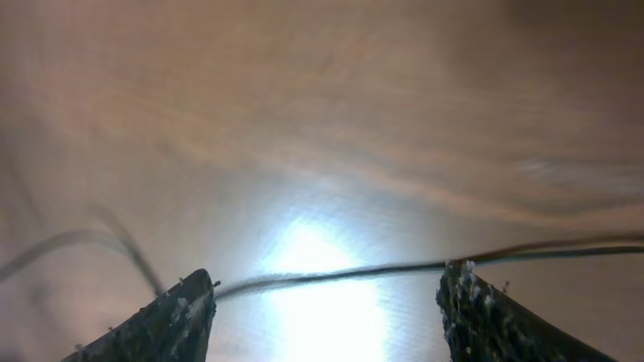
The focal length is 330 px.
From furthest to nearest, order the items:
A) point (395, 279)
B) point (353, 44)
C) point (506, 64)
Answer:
point (395, 279), point (353, 44), point (506, 64)

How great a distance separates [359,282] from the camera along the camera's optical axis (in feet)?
0.90

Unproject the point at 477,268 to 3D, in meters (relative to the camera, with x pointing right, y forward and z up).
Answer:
(0.120, 0.246, -0.068)

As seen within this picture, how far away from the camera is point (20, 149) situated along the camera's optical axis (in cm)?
35.9

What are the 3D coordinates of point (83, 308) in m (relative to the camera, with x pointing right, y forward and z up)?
(-0.275, 0.376, -0.150)

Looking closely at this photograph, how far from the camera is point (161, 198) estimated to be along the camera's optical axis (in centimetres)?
31.6

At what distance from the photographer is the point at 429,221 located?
0.25m

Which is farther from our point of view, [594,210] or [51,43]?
[51,43]

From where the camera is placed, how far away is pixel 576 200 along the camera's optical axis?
220 millimetres

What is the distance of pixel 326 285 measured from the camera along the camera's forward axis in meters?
0.28

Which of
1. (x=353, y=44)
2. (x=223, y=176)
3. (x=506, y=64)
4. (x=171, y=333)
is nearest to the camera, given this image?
(x=171, y=333)

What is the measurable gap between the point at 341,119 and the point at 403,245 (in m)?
0.11

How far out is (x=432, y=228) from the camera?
9.83 inches

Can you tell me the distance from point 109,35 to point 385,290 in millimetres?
338

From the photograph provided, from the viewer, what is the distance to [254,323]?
312 millimetres

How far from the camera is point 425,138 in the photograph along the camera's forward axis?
240mm

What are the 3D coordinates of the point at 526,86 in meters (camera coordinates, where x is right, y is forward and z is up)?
(0.139, 0.217, 0.062)

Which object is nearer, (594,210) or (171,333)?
(171,333)

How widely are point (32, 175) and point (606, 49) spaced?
52.9 cm

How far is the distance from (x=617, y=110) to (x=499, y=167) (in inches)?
2.96

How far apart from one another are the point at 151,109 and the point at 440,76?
9.91 inches

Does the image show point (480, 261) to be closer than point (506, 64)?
No

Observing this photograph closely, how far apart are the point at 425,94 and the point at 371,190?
82 mm
